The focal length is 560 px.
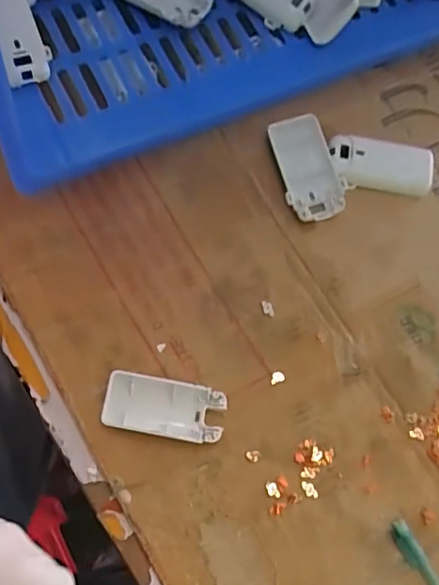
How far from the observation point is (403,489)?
1.405ft

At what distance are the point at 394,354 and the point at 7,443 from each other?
0.365 m

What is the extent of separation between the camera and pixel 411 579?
15.72 inches

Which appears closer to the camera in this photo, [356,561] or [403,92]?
[356,561]

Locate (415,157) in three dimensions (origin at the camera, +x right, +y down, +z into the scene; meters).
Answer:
(0.172, -0.112, 0.554)

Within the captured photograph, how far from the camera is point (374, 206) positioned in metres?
0.533

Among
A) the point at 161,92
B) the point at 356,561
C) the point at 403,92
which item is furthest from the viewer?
the point at 403,92

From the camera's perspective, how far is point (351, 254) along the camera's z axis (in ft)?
1.659

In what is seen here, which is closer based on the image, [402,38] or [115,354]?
[115,354]

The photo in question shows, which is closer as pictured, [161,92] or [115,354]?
[115,354]

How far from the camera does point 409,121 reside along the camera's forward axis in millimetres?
577

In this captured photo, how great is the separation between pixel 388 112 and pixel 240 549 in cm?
42.0

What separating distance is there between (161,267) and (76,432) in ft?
0.522

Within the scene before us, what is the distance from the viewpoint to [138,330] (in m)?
0.465

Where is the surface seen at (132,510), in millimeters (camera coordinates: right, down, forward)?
(-68, 170, 403)

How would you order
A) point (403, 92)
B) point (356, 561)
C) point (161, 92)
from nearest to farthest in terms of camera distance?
point (356, 561) < point (161, 92) < point (403, 92)

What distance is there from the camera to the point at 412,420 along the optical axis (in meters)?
0.452

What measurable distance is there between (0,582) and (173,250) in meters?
0.303

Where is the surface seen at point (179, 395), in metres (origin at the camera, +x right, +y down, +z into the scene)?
(-0.033, 0.085, 0.436)

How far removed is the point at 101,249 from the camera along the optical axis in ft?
1.607

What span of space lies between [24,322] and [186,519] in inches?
8.51

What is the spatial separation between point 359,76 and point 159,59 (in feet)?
0.606

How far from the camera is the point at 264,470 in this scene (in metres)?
0.427
